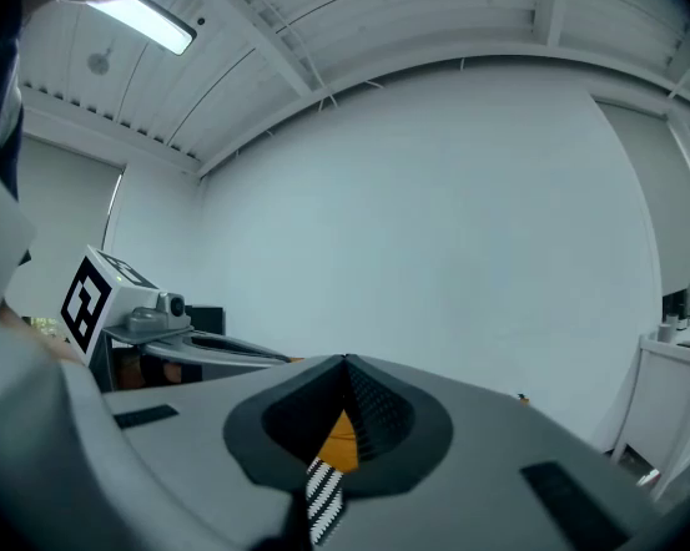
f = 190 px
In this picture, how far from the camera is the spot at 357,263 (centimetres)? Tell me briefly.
The spot at 357,263 sits 104.1 cm from the camera.
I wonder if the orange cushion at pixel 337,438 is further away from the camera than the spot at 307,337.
No.
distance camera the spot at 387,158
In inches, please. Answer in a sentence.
Seen from the camera, the spot at 387,158 lies at a depth of 39.8 in.
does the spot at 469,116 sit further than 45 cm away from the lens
Yes.
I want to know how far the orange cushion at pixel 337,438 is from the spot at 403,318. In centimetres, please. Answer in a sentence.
The estimated distance from the spot at 403,318 to the orange cushion at pixel 337,438 is 63.7 cm.
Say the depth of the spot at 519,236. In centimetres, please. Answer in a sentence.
Measured from the camera, the spot at 519,236 is 68.8 cm away.
